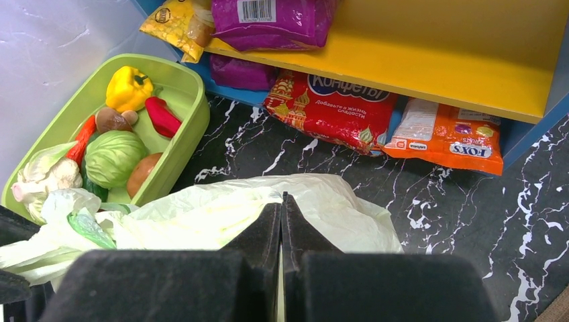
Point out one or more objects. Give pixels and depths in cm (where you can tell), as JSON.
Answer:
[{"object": "green cabbage", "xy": [115, 157], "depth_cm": 45.5}, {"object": "red candy pack", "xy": [329, 111], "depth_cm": 42.2}, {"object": "yellow pepper", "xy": [129, 87], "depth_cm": 54.3}, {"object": "green tray", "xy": [191, 100]}]

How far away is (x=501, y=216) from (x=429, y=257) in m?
0.42

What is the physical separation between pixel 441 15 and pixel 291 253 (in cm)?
36.3

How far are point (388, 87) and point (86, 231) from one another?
29.9cm

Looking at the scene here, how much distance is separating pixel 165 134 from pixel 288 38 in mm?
308

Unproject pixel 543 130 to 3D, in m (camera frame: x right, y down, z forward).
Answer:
(0.246, -0.032, 0.273)

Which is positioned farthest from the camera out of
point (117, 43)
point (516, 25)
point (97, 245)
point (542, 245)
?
point (117, 43)

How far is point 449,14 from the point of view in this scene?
32.6cm

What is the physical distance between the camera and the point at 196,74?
1.596ft

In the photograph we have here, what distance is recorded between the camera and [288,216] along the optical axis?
0.363 ft

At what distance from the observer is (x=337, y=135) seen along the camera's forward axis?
0.41m

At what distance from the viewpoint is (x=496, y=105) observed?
0.27 meters

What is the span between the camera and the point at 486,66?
29.3 cm

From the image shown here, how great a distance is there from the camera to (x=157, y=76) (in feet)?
1.90

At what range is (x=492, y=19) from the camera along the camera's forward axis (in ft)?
1.02

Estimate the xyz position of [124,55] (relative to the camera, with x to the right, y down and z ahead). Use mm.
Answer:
(-311, -210, 558)

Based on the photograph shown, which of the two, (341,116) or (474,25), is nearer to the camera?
(474,25)

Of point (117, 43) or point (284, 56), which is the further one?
point (117, 43)
